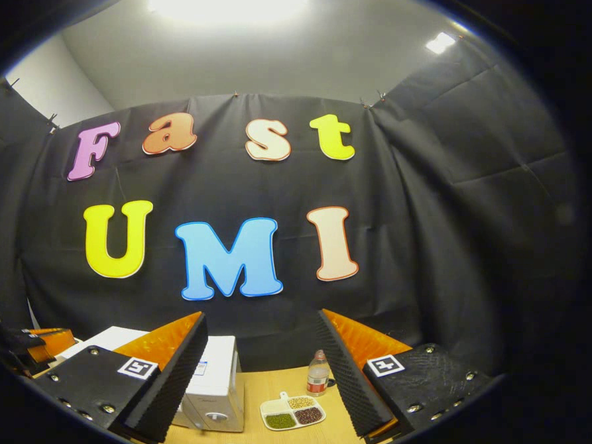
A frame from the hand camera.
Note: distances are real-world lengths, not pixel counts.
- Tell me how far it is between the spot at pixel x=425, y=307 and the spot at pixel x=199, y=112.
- 1.256 m
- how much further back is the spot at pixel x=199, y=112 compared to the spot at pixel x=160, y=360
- 0.639 m
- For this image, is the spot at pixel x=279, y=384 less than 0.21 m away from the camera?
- No
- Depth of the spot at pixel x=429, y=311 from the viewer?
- 0.617 m
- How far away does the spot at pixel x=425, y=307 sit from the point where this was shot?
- 0.640 m
